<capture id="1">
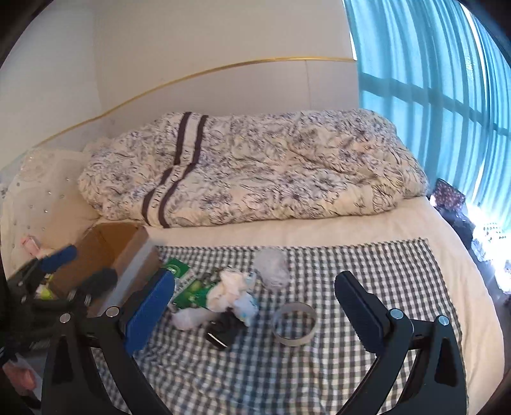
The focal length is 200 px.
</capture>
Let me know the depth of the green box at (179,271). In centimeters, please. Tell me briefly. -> Depth: 37.4cm.
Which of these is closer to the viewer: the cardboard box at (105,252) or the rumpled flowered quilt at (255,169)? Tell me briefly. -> The cardboard box, it seems.
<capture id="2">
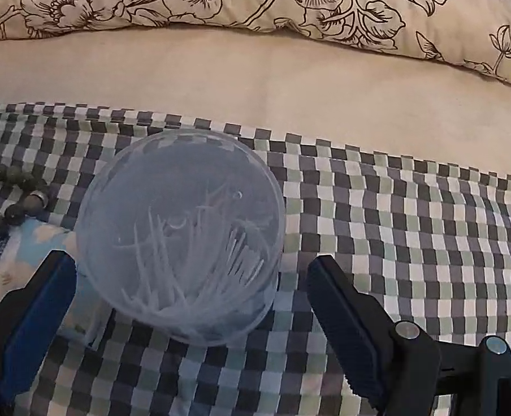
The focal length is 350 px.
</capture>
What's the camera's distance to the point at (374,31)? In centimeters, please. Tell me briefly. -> Depth: 25.2cm.
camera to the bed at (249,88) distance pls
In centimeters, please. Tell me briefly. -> Estimated at 24.3cm.
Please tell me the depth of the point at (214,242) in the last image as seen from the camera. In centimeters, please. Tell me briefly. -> Around 9.5cm.
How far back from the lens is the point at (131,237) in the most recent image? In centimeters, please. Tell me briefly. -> Estimated at 9.6cm.
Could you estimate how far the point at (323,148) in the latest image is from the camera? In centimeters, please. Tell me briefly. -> 20.7cm.
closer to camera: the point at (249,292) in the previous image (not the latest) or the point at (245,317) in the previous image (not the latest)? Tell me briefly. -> It's the point at (245,317) in the previous image (not the latest).
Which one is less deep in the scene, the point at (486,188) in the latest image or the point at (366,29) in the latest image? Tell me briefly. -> The point at (486,188) in the latest image, by the look of it.
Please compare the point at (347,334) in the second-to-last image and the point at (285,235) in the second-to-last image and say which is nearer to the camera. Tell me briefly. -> Going with the point at (347,334) in the second-to-last image.
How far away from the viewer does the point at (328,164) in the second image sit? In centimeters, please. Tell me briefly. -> About 20.2cm.
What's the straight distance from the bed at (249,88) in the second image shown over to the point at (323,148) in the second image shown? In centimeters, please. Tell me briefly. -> I get 7.7cm.
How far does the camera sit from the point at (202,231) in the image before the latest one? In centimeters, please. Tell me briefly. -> 61.7cm or so.
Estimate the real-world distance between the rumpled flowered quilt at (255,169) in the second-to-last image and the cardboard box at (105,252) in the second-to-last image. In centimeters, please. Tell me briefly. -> My estimate is 61.6cm.
